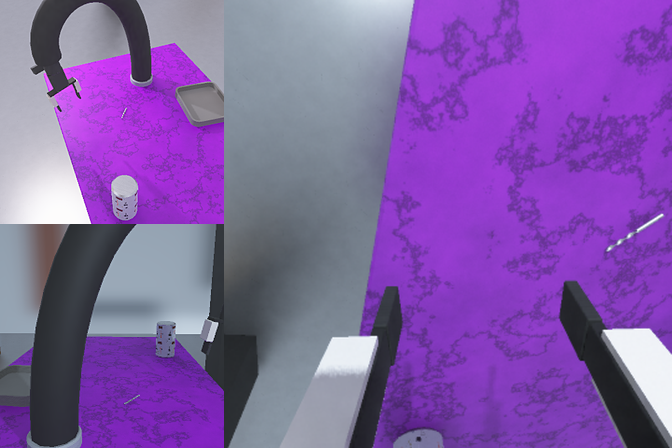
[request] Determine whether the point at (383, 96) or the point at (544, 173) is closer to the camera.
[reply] The point at (544, 173).
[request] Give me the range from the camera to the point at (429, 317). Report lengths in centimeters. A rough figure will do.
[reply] 28 centimeters.
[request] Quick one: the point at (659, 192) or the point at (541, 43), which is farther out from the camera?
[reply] The point at (659, 192).
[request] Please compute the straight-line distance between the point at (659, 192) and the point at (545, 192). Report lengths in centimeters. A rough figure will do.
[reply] 11 centimeters.
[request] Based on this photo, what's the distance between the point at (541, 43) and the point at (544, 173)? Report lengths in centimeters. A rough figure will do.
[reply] 9 centimeters.
